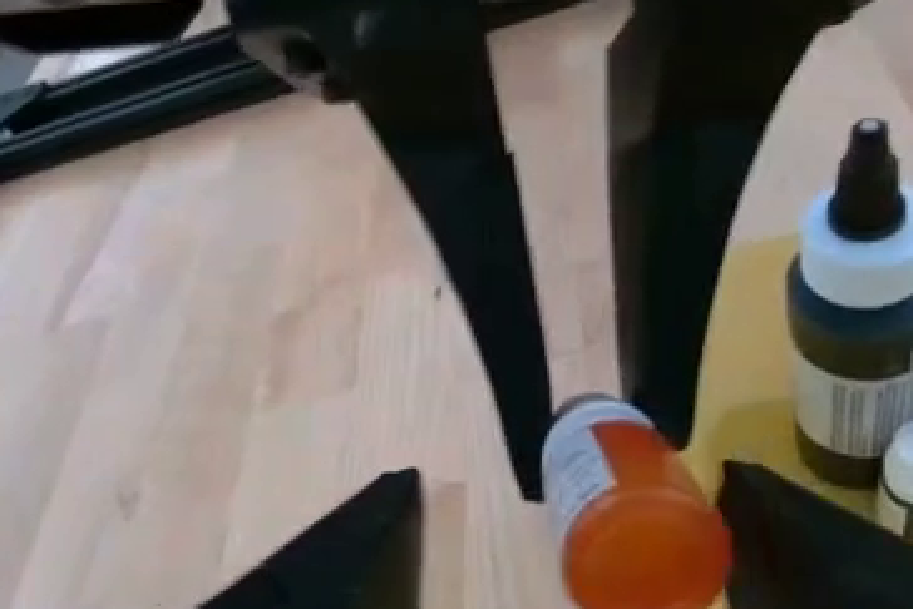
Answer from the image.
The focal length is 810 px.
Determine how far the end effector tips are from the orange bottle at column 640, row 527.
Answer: 2.0 cm
